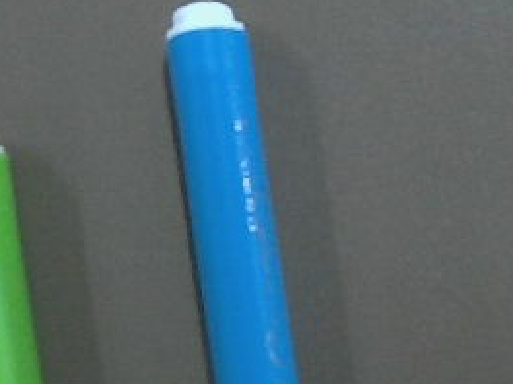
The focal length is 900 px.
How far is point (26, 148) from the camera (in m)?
0.178
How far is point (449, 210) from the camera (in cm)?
17.4
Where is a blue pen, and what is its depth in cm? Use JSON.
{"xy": [210, 57], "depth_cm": 15.8}
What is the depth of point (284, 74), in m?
0.176
